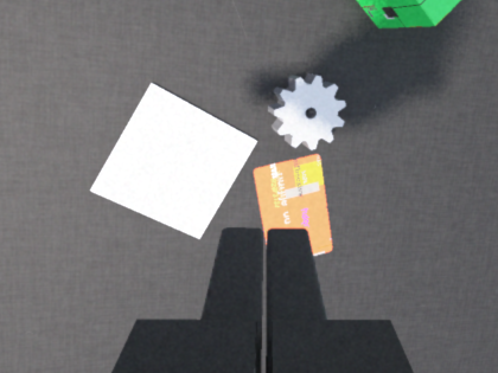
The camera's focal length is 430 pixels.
- Sideways move to line up with the tile located at (173, 162), please. In meters, please.
- Left 0.066 m.
- What's the left-right separation from the fingertips to the gear? In meters, please.
- Right 0.036 m.
- How far past the fingertips, in the pointing direction, is the tile located at (173, 162)? In meters, please.
- 0.167 m.
- Which vertical way does the arm shift, in its camera's picture, to aim straight at the gear?
- Up.
- right of the claw: the card? Yes or no?
- Yes.
- Could you work out how far sideways the hand must move to line up with the surface at (74, 201)? In meters, please.
- Left 0.134 m.
